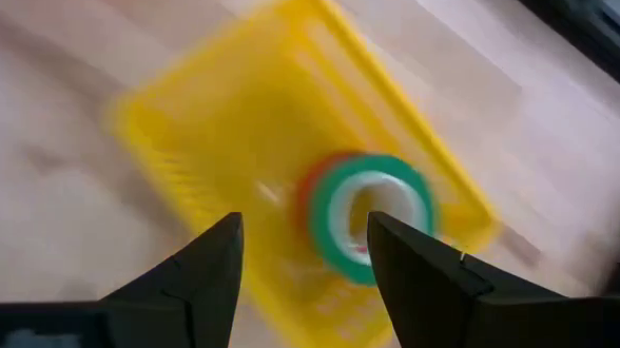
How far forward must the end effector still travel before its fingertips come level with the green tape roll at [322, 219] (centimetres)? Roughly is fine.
About 6 cm along the axis.

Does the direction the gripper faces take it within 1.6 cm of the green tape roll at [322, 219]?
No.

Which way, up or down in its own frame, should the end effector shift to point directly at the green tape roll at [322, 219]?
Go down.

